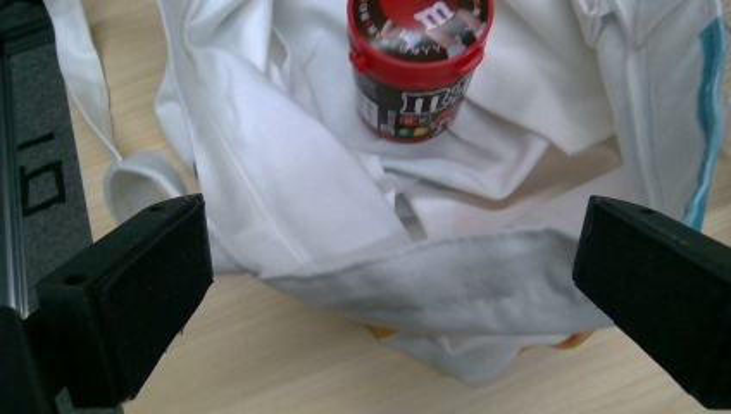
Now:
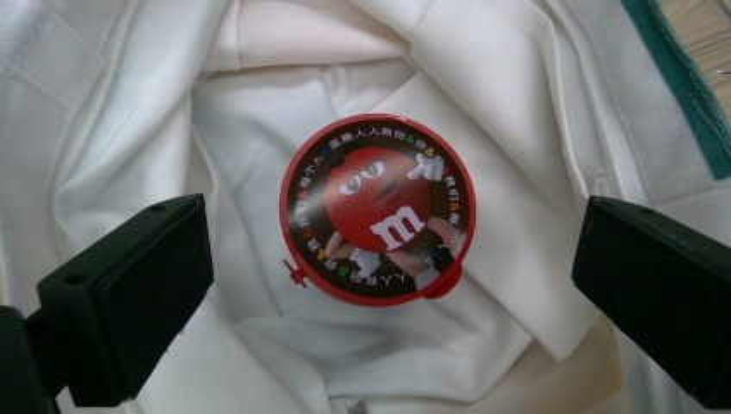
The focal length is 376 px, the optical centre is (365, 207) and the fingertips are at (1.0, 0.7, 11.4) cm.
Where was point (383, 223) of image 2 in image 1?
[424, 12]
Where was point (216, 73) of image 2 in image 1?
out of view
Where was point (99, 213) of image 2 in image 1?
[214, 48]
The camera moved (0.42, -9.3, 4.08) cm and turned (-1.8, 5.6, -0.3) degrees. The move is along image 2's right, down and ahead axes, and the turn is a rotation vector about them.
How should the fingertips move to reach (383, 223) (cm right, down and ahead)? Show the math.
Match in image 1: (424, 12)
Lens distortion: small
Corrected for the turn = (424, 12) rotated by (1.8, -5.6, 0.3) degrees = (389, -1)
Disparity in y = -1 - 223 = -224 px
Pixels from centre = -1 - 207 = -208 px
Depth = (focal length * move down - pixels from centre * move ahead) / disparity = (376 * (-9.3) - (-208) * 4.08) / (-224) = (-3496.8 - (-848.64)) / (-224) = -2648.16 / (-224) = 11.8 cm
Right of the camera = (x - centre x) * depth / focal length = (383 - 365) * 11.8 / 376 = 0.6 cm
Down from the camera = (y - centre y) * depth / focal length = (223 - 207) * 11.8 / 376 = 0.5 cm
Offset = (right, down, depth) - fingertips = (0.6, 0.5, 11.8) - (1.0, 0.7, 11.4) = (-0.4, -0.2, 0.4) cm
Is that point where the fingertips would close? yes
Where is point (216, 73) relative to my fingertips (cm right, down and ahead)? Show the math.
Match in image 1: out of view, so can't triangulate
Depth: about 20.6 cm
Right of the camera = (x - centre x) * depth / focal length = (216 - 365) * 20.6 / 376 = -8.2 cm
Down from the camera = (y - centre y) * depth / focal length = (73 - 207) * 20.6 / 376 = -7.3 cm
Offset = (right, down, depth) - fingertips = (-8.2, -7.3, 20.6) - (1.0, 0.7, 11.4) = (-9.2, -8.0, 9.2) cm
Is that point where the fingertips would close? no
